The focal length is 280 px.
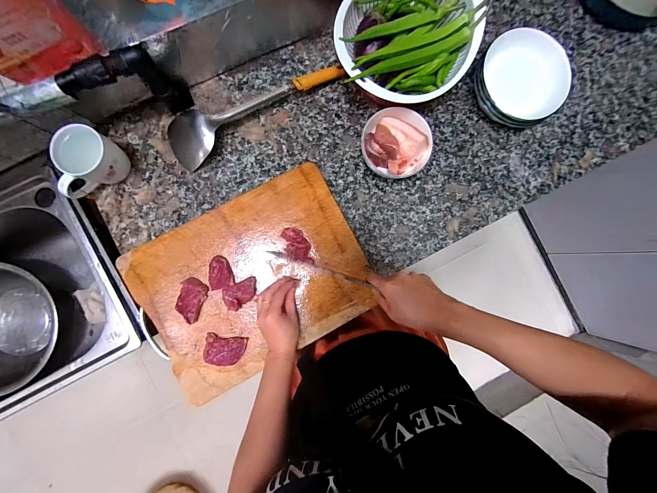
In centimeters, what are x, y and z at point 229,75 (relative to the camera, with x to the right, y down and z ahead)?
(-18.8, -32.7, 52.7)

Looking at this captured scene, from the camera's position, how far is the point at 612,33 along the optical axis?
584 millimetres

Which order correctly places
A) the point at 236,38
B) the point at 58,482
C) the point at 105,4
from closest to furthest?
the point at 105,4 < the point at 236,38 < the point at 58,482

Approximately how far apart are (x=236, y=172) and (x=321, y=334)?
34.1 cm

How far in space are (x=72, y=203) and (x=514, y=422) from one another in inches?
63.78

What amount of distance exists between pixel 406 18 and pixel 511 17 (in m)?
0.287

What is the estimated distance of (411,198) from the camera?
0.545m

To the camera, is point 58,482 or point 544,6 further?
point 58,482

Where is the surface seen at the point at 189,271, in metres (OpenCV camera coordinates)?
(-0.246, 0.044, 0.487)

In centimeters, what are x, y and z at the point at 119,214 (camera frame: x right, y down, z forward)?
(-37.8, -5.8, 49.8)

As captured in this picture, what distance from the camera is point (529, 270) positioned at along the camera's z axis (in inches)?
52.27

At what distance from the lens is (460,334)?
0.321 metres

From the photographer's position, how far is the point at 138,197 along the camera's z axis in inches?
19.83

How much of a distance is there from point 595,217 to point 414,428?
4.950 ft

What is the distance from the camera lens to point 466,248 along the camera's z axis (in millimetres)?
1377

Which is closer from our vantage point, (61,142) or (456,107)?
(61,142)

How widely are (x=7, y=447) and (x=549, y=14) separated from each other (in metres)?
2.289

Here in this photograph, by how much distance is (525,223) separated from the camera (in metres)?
1.305

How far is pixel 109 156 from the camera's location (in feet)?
1.456

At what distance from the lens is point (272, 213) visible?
50.4 cm

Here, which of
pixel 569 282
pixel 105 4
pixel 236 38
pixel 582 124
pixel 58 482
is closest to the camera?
pixel 105 4

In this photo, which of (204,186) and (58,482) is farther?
(58,482)

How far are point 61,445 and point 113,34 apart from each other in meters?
1.646
